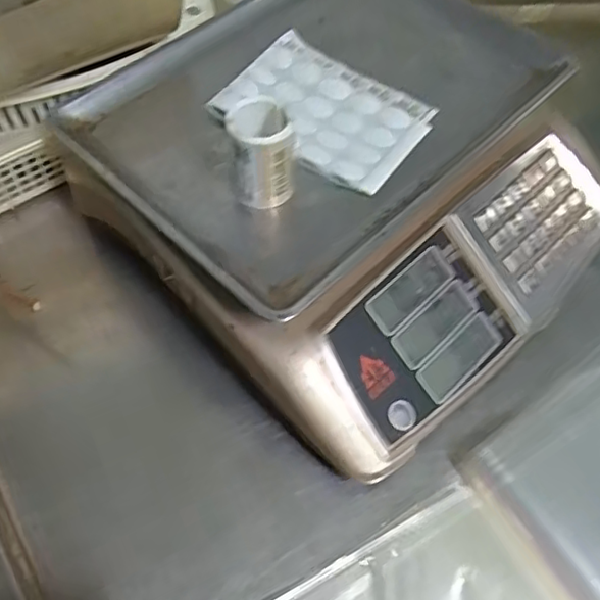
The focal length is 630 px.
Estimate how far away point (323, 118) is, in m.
0.474
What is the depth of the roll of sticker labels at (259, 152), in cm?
41.5
